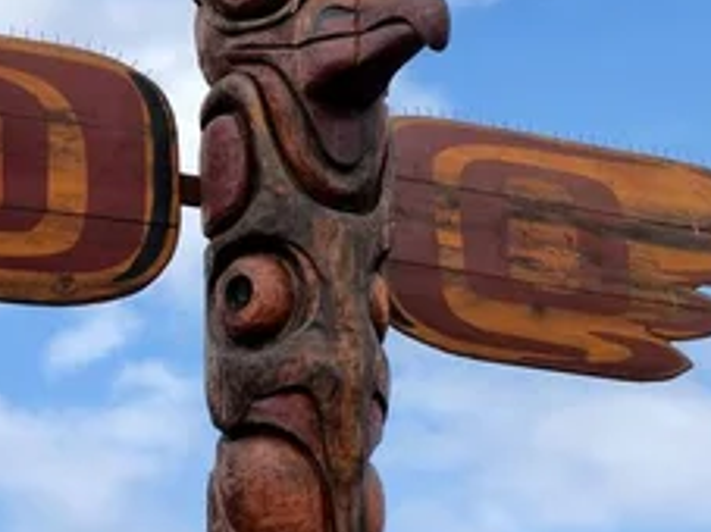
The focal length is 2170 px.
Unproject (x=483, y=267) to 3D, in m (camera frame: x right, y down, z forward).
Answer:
(0.49, 0.01, 8.25)

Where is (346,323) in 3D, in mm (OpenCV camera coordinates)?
(-29, 179, 6736)

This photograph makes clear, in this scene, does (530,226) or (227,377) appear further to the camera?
(530,226)

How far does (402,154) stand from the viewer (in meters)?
8.22

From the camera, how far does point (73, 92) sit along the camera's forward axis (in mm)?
7470

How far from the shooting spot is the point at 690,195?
8.92m

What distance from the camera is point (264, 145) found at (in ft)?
22.6

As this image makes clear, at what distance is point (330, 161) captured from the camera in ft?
22.6

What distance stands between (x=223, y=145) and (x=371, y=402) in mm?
958

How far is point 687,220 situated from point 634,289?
0.45 m

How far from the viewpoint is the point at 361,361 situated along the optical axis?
22.0 feet

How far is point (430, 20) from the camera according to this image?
6647 mm

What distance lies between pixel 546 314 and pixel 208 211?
6.15 feet

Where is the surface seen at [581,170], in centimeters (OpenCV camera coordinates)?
(91, -38, 872)

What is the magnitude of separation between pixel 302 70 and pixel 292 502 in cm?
140

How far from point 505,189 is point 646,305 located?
2.48 feet

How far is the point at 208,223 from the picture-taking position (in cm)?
703

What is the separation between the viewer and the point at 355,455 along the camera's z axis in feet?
21.6

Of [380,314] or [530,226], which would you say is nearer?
[380,314]

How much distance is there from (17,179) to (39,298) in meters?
0.41

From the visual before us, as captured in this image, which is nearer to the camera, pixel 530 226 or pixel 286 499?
pixel 286 499
